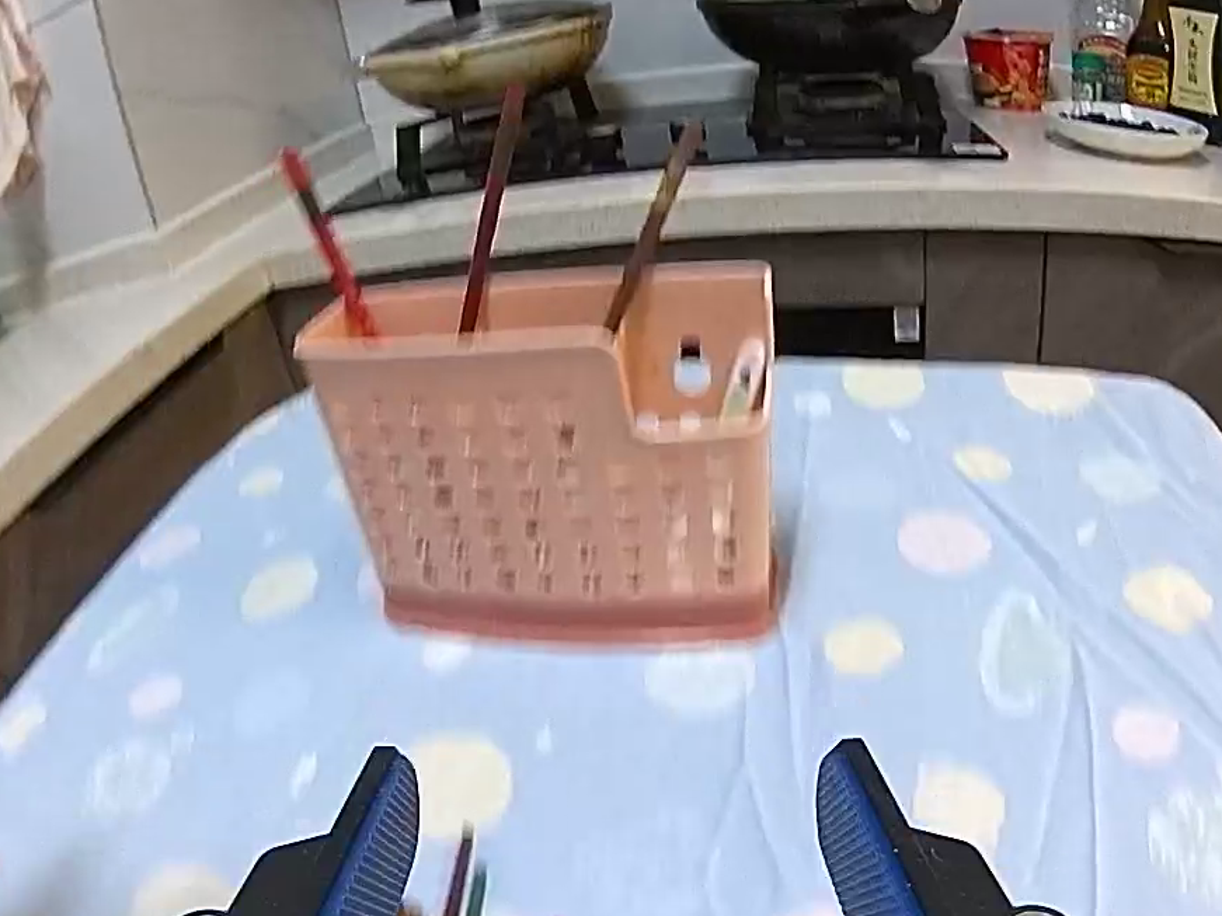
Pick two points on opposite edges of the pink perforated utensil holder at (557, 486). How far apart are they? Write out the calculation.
Physical size ≈ 16.0 cm
Opposite edges: (531, 272), (543, 638)
Apparent size = √((543 − 531)² + (638 − 272)²) = 366 px
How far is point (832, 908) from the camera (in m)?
0.264
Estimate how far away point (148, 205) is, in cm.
83.9
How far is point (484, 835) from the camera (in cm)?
30.8
